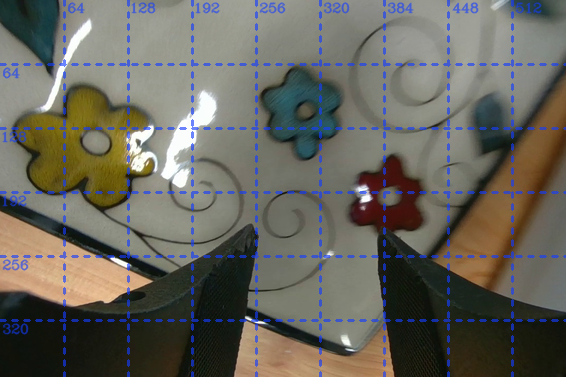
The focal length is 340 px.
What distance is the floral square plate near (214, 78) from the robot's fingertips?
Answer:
Right now, the floral square plate near (214, 78) is 7.8 cm from the gripper tips.
